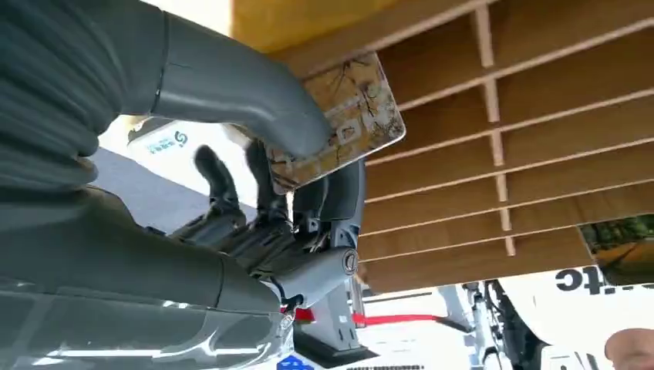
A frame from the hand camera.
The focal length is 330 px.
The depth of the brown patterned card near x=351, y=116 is 0.138 meters.
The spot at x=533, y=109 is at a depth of 0.144 meters.
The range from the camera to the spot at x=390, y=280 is 0.244 meters.
